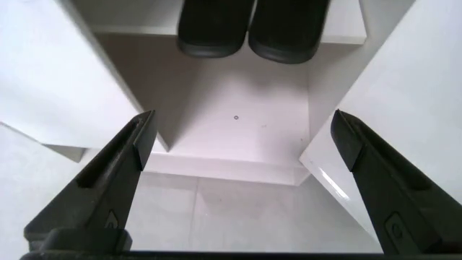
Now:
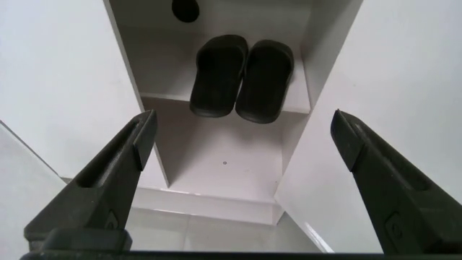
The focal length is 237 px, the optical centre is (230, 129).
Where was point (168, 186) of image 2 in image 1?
[167, 150]
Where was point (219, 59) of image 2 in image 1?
out of view
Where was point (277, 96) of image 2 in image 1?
[315, 17]
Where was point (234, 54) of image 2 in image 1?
out of view
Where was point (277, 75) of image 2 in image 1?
out of view
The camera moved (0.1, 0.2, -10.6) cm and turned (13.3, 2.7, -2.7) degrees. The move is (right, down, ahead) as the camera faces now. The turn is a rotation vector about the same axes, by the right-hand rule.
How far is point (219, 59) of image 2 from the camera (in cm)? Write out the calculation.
Same point in image 1: out of view, so can't triangulate
Depth by eye ≈ 34.9 cm
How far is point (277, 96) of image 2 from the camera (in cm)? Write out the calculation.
Same point in image 1: (315, 17)
Lens distortion: small
With the camera's turn undone = (315, 17) rotated by (-13.3, -2.7, 2.7) degrees = (300, 83)
Disparity in x = 300 - 277 = 23 px
Pixels from centre = 300 - 230 = 70 px
Depth = (focal length * move right - pixels from centre * move ahead) / disparity = (237 * 0.1 - 70 * (-10.6)) / 23 = (23.7 - (-742)) / 23 = 765.7 / 23 = 33.3 cm
